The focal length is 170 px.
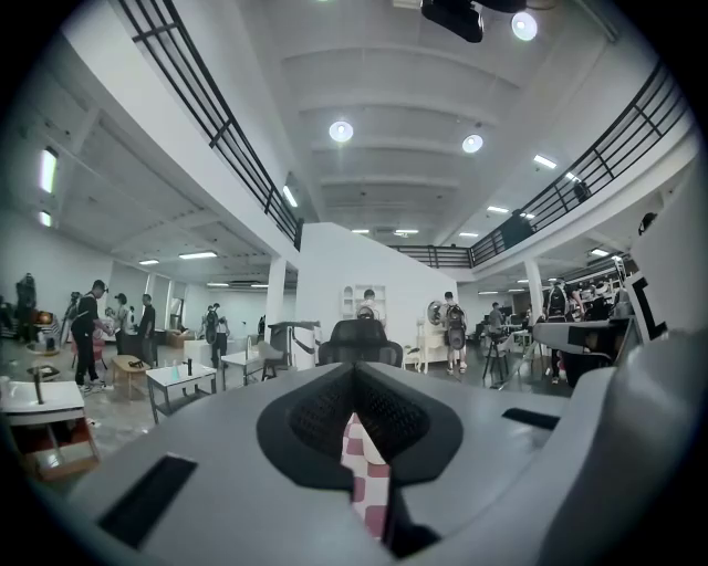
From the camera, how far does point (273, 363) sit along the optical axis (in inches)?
81.50

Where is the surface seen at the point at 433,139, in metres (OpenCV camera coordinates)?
(2.552, -4.368, 4.019)

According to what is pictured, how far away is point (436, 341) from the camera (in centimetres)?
324.0

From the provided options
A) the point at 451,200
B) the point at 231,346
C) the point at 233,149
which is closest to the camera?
the point at 233,149

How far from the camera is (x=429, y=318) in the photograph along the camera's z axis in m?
3.595

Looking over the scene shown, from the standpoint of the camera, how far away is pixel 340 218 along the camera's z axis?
807.2cm

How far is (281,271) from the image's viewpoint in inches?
125.95

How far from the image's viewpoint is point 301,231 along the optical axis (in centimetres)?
441.1

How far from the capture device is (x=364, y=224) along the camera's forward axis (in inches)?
339.02

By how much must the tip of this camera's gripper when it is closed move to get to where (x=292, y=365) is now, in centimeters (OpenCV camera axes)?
(-90.8, 127.2, 221.0)

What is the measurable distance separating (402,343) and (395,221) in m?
6.582

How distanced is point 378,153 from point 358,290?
4557 mm

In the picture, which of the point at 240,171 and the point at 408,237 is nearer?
the point at 240,171

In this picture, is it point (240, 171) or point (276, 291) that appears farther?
point (276, 291)

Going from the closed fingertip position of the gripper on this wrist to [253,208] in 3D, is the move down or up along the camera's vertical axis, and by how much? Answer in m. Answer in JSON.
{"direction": "up", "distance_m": 1.105}

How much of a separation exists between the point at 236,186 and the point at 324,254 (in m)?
2.593

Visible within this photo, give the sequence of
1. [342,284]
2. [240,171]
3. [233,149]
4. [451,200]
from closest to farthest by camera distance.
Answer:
[233,149] < [240,171] < [342,284] < [451,200]

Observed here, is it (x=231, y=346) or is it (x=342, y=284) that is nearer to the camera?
(x=342, y=284)

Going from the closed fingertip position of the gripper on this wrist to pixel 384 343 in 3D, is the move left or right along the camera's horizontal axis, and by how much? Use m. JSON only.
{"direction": "right", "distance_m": 0.192}

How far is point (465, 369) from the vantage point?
278.5 centimetres

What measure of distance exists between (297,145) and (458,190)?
6.418 m

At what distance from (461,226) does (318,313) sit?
8.040 metres

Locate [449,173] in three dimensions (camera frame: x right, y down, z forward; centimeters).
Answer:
(368.7, -399.7, 513.1)

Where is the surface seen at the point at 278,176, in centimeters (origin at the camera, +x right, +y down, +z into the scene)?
(-173.0, -244.0, 341.1)

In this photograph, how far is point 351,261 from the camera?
13.216ft

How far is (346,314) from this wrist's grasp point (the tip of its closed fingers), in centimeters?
360.7

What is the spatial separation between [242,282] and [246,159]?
4583 millimetres
